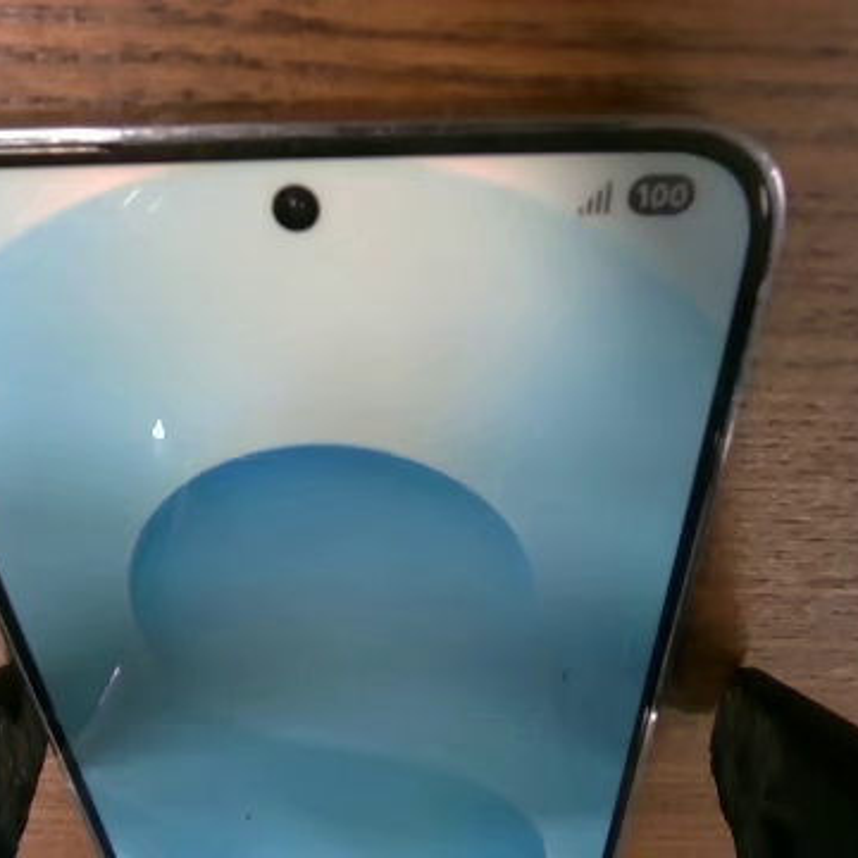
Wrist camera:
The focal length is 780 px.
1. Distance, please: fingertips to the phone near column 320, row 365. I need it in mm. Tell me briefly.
From the fingertips, the distance to the phone near column 320, row 365 comes to 49mm.
